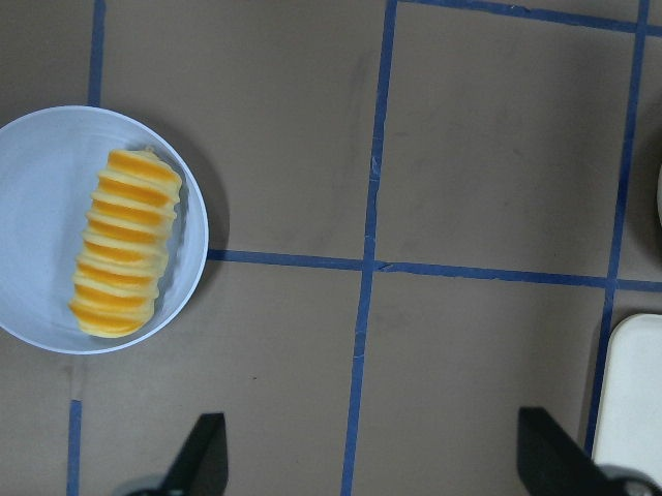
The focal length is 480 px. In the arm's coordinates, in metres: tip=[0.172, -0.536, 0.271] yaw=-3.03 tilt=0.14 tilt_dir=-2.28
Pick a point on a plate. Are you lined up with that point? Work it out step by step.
Plate: pixel (54, 149)
Where the gripper would land: (317, 306)
Gap right in the image ≈ -0.218 m
Gap up in the image ≈ 0.142 m
Image right, in the arm's axes = (cos(yaw), sin(yaw)) = (cos(-3.03), sin(-3.03)) = (-0.994, -0.111)
Image up, in the arm's axes = (-sin(yaw), cos(yaw)) = (0.111, -0.994)
Move = gap right × image right + gap up × image up = -0.218 × (-0.994, -0.111) + 0.142 × (0.111, -0.994) = (0.232, -0.117) m
Target = tip + move = (0.172, -0.536) + (0.232, -0.117) = (0.404, -0.653) m
Distance to move = √(0.232² + (-0.117)²) = 0.260 m
Lined up (within 0.02 m)? 0.260 ≥ 0.02, so no
